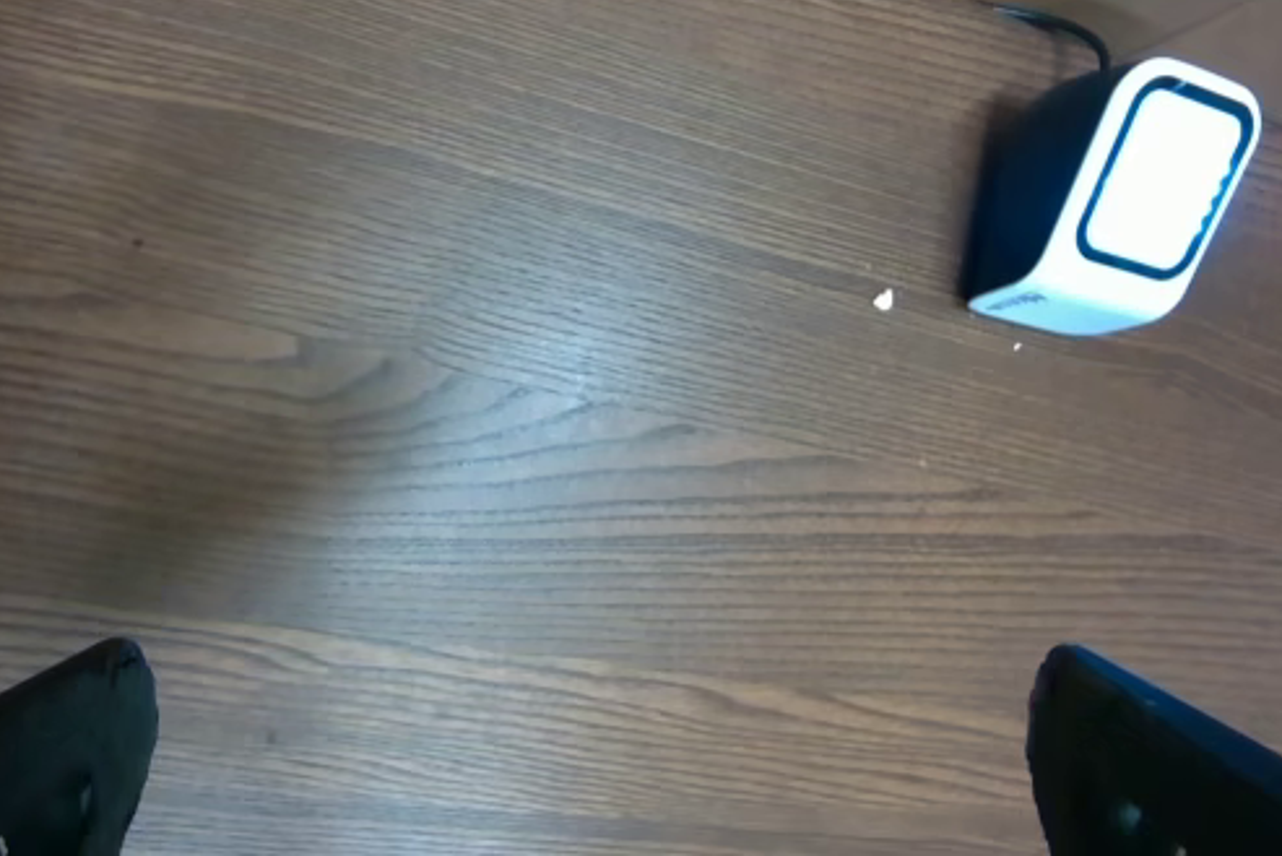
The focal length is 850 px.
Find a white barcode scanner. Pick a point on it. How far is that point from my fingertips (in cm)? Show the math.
Where the fingertips would meet: at (573, 690), depth ≈ 9.5 cm
White barcode scanner: at (1116, 165), depth ≈ 38.2 cm
Ahead = object depth − fingertip depth = 38.2 − 9.5 = 28.7 cm
Right of the fingertips ≈ 24.5 cm
Down from the fingertips ≈ -13.7 cm
Straight-line distance = √(ahead² + right² + down²) = √(28.7² + 24.5² + (-13.7)²) = 40.1 cm
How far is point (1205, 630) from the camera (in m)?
0.508
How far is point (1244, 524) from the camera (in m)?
0.515
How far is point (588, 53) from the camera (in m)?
0.391
